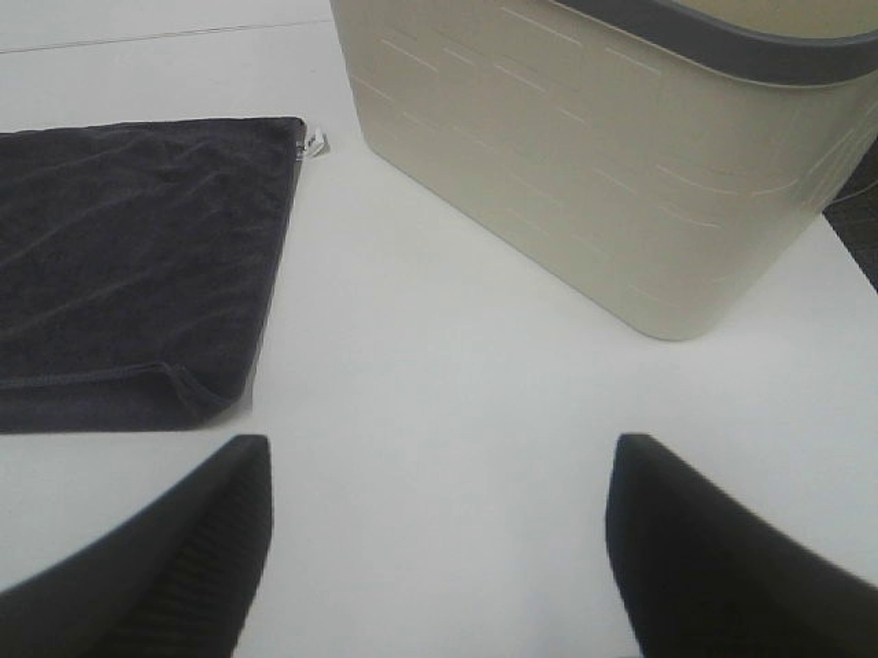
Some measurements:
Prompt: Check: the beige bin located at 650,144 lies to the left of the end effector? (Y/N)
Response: N.

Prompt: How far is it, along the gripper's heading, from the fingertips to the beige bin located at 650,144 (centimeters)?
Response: Around 22.8 centimeters forward.

